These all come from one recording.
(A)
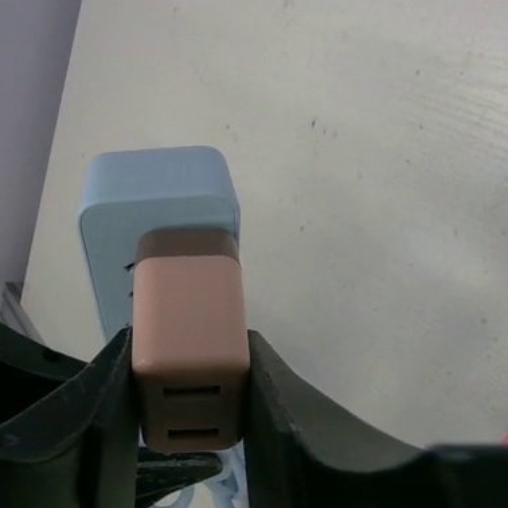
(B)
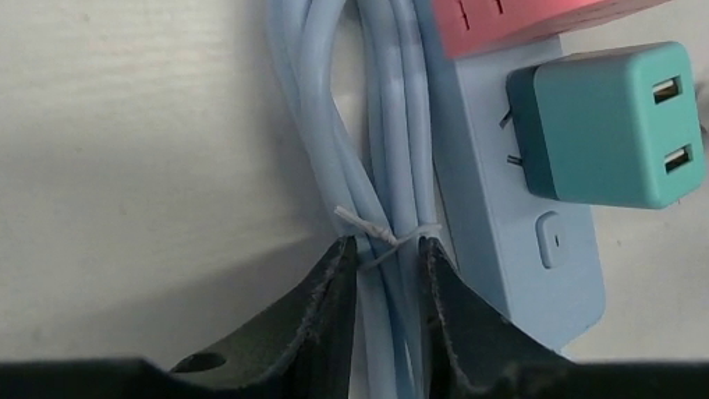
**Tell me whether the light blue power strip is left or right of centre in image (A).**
left

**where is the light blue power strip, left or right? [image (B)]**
right

